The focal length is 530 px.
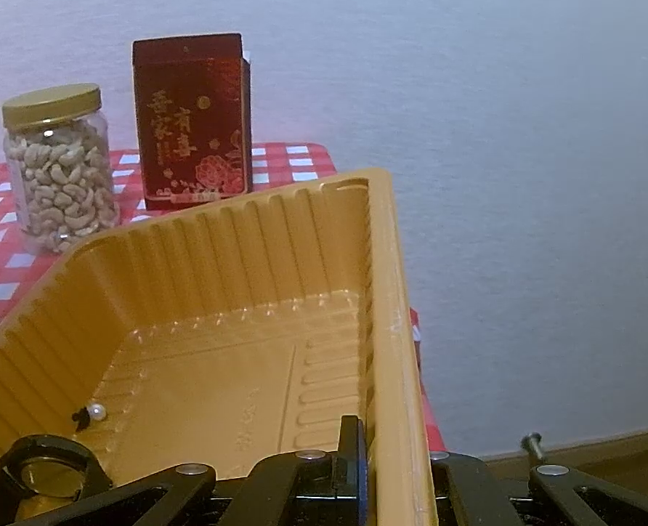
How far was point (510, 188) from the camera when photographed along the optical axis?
2.645 ft

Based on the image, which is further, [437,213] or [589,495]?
[437,213]

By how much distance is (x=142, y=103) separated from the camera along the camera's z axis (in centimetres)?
47.3

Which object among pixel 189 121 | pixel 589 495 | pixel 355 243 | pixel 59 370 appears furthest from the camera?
pixel 189 121

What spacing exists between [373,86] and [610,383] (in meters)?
0.813

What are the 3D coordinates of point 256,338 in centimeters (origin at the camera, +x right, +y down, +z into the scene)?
(-3.5, 3.8, 27.7)

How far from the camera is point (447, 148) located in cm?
76.8

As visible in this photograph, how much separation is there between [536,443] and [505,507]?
3.751 feet

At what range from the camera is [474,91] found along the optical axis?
729mm

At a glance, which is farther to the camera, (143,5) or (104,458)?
(143,5)

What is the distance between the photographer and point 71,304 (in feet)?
0.916

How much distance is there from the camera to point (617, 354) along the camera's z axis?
0.999 meters

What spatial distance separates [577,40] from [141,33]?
61.8 cm

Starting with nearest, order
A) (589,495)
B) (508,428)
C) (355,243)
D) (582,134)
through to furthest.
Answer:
(589,495)
(355,243)
(582,134)
(508,428)

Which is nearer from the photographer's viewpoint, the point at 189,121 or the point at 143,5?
the point at 189,121

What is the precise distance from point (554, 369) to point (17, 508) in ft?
3.325

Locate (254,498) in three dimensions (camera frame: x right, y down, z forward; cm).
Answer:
(-1.1, 3.7, 7.9)

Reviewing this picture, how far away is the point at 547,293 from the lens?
2.974 feet

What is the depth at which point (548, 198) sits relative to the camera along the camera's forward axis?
818 mm

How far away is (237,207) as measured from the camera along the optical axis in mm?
291

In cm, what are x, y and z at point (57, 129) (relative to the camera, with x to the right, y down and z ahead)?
(-22.1, -11.2, 40.2)

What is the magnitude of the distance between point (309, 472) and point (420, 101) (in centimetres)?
70.4

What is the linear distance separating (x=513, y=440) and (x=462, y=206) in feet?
1.882
